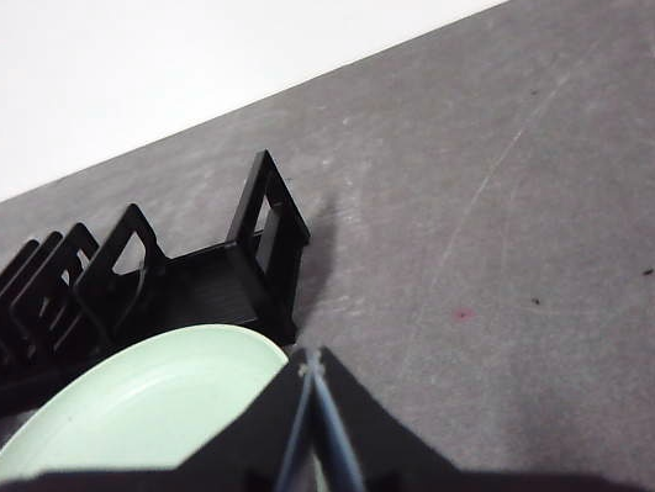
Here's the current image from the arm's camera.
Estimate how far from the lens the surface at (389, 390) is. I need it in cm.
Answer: The camera is 28.0cm from the surface at (389, 390).
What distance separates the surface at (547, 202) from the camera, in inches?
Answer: 13.8in.
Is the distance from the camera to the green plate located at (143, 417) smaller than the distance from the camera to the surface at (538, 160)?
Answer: yep
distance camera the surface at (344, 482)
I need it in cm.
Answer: Close to 8.6cm.
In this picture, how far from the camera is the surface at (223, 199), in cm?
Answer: The camera is 55.8cm from the surface at (223, 199).
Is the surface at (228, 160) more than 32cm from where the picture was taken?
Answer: yep
